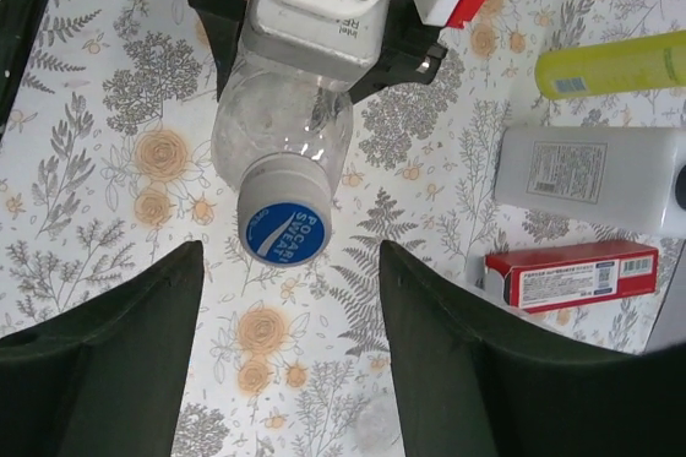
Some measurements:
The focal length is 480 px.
Between saying the white bottle near (x=619, y=178) is on the photo's right and saying it is on the photo's left, which is accurate, the second or the first?
The first.
If this photo were cut into a left photo and a right photo, which one, left or right, would the white bottle near (x=619, y=178) mostly fit into?
Right.
If one sentence says the red box near (x=537, y=279) is not left of centre and another says the red box near (x=537, y=279) is not right of centre, which sentence is wrong, the first or the second?
The second.
